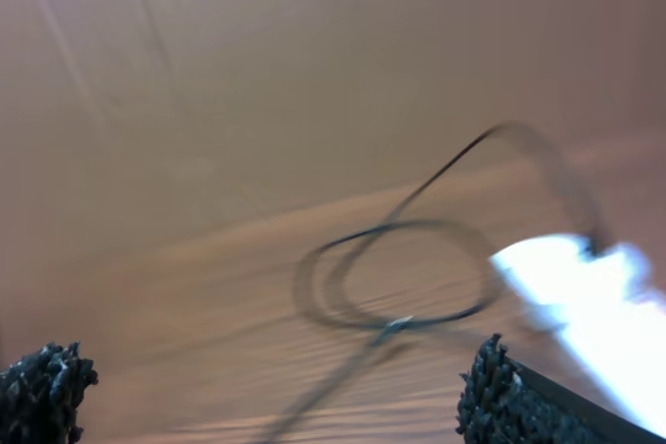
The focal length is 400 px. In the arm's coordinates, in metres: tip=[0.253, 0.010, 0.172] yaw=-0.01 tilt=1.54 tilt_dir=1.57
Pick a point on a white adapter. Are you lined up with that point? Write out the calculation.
White adapter: at (592, 301)
Where the gripper would land, going straight down: below the image
Gap right in the image ≈ 0.177 m
Gap up in the image ≈ 0.142 m
Image right, in the arm's axes = (cos(yaw), sin(yaw)) = (cos(-0.01), sin(-0.01)) = (1.000, -0.010)
Image up, in the arm's axes = (-sin(yaw), cos(yaw)) = (0.010, 1.000)
Move = gap right × image right + gap up × image up = 0.177 × (1.000, -0.010) + 0.142 × (0.010, 1.000) = (0.178, 0.140) m
Goal = tip + move = (0.253, 0.010) + (0.178, 0.140) = (0.431, 0.150) m
Distance to move = √(0.178² + 0.140²) = 0.226 m
Lined up (within 0.02 m)? 0.226 ≥ 0.02, so no
